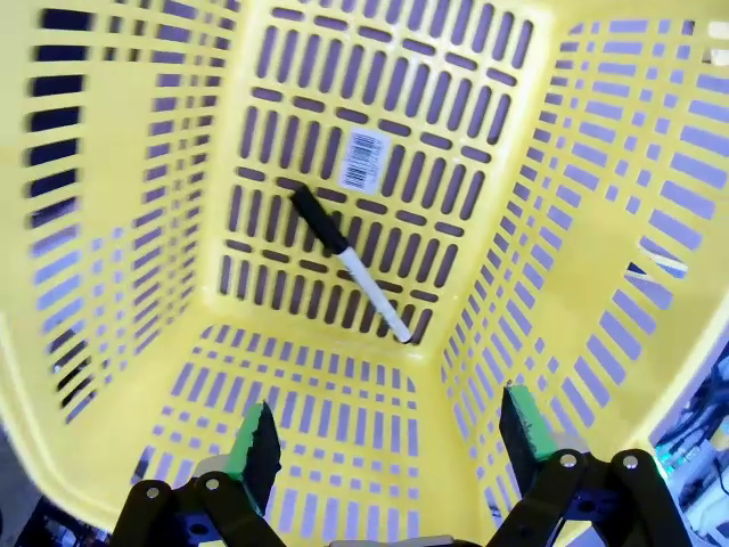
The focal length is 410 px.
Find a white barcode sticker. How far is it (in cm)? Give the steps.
Location: (365, 158)
Edge pixels: (356, 191), (372, 131)
Size in pixels = √((372 - 356)² + (191 - 131)²) = 62 px
Physical size ≈ 4.0 cm
Depth = focal length · physical size / size in pixels = 410 · 4.0 / 62 = 26.5 cm
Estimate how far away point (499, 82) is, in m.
0.231
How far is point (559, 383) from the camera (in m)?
0.171
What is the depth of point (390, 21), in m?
0.216
